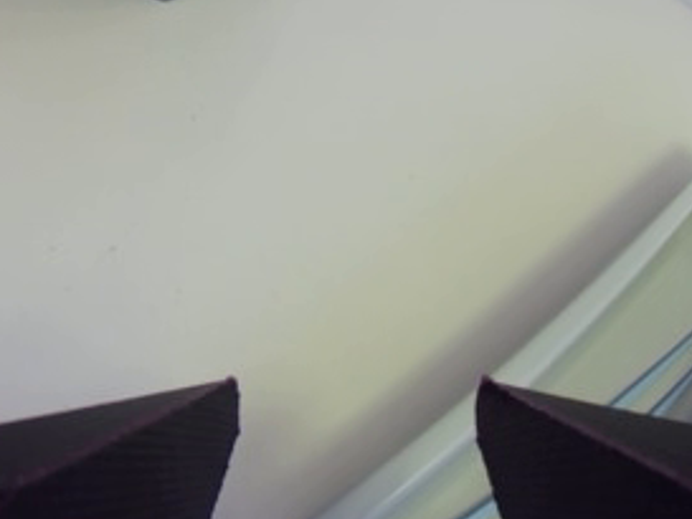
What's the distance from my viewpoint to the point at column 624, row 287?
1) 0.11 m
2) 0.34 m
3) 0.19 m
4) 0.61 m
3) 0.19 m

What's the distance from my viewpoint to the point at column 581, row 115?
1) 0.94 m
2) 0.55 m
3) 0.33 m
3) 0.33 m

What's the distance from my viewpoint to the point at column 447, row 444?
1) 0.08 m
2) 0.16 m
2) 0.16 m

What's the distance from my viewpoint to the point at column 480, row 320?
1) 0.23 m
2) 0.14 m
1) 0.23 m

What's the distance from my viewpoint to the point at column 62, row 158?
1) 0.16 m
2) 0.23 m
2) 0.23 m

